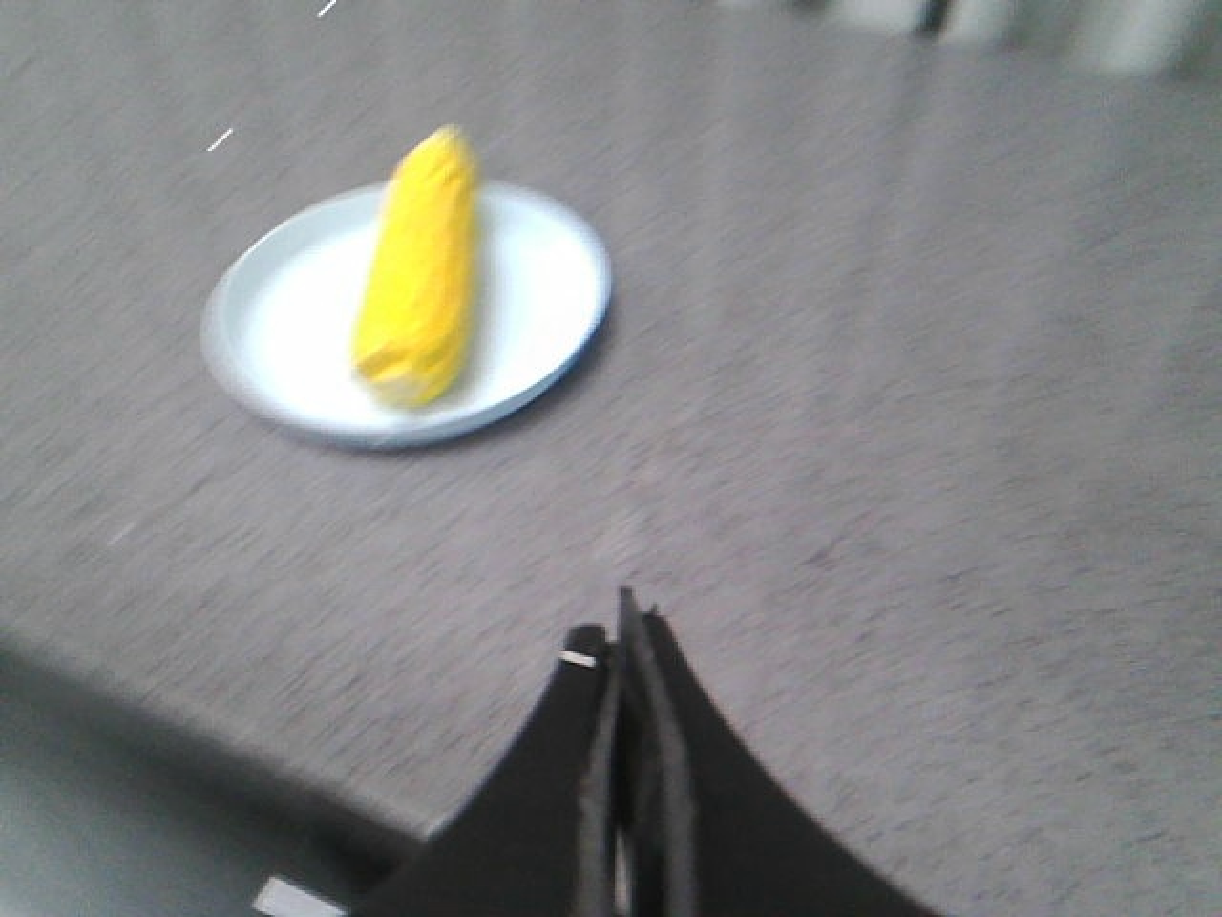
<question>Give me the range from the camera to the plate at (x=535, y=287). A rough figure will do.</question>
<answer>Looks like 48 cm.</answer>
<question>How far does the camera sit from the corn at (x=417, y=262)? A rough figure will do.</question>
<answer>About 42 cm from the camera.</answer>
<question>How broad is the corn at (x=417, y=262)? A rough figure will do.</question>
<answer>Looks like 5 cm.</answer>
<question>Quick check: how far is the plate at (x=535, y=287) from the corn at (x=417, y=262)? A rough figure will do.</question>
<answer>I'd say 8 cm.</answer>
